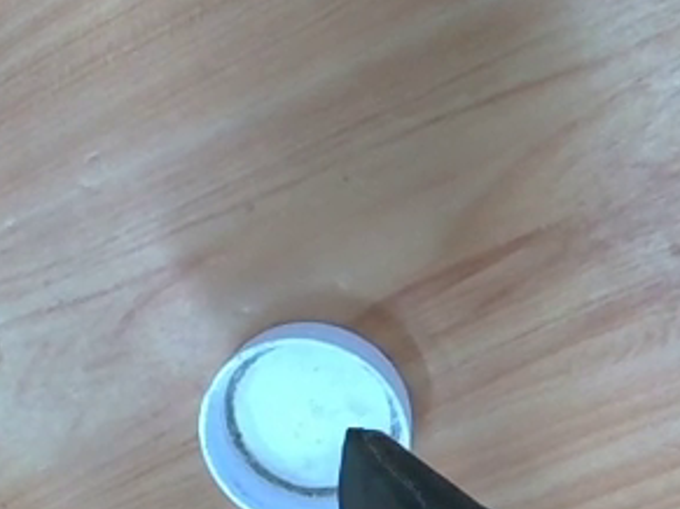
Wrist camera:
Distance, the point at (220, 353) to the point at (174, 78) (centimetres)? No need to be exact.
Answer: ~5 cm
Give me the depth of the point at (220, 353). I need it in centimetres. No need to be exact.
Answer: ~20 cm
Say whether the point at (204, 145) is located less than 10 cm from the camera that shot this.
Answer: No
